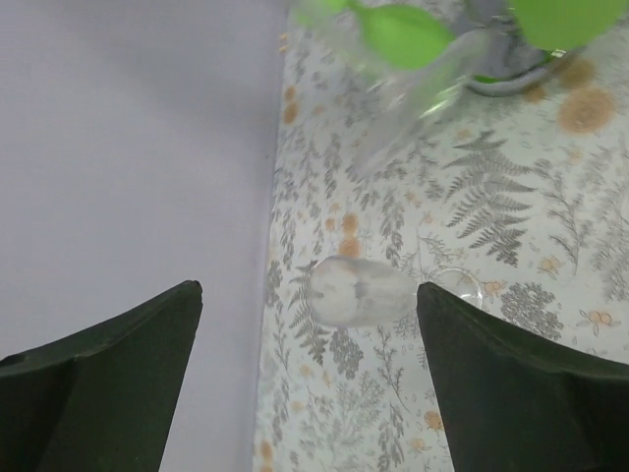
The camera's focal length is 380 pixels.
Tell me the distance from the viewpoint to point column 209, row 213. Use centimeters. 62.0 centimeters
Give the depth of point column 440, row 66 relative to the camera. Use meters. 0.359 meters
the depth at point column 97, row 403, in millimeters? 80 millimeters
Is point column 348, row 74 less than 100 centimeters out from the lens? yes
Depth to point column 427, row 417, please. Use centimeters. 43.9 centimeters
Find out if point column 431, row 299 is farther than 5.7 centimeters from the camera yes
